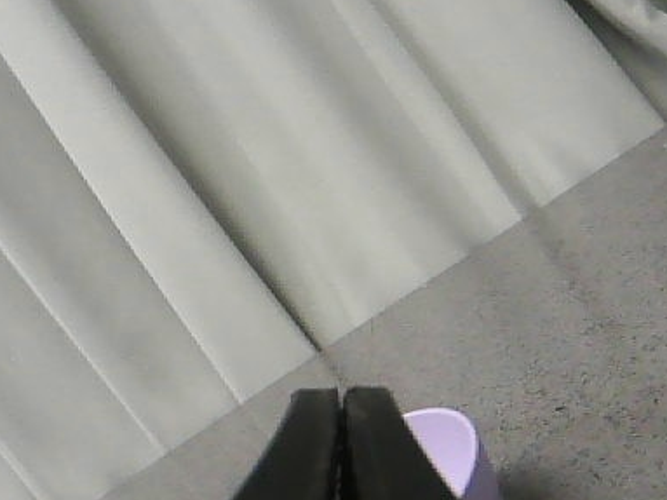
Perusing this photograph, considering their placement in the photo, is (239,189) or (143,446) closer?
(239,189)

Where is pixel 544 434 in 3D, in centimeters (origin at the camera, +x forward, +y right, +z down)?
(43.2, 10.4, 9.2)

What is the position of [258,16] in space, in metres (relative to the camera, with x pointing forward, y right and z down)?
(0.775, -0.067, -0.209)

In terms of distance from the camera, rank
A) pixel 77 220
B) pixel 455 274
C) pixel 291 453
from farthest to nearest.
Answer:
pixel 77 220
pixel 455 274
pixel 291 453

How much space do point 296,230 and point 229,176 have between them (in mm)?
82

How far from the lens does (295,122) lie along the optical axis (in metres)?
0.799

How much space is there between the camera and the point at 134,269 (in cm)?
83.9

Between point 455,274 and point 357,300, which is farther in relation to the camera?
point 357,300

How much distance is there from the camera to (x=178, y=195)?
797mm

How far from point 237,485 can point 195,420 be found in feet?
0.703

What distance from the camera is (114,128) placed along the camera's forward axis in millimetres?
785

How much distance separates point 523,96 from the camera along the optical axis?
0.781m

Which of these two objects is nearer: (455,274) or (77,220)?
(455,274)

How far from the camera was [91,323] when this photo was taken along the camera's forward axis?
32.95 inches

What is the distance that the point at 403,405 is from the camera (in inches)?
22.71

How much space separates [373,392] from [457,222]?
699 mm

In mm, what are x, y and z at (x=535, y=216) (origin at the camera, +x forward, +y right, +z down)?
(777, 181, -29)

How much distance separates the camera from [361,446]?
99 millimetres

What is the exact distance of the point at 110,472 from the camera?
88.3cm

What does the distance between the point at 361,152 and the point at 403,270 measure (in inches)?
4.70

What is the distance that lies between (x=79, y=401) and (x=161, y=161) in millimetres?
264

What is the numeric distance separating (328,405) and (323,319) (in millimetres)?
729

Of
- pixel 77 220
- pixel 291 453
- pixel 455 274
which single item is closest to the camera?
pixel 291 453
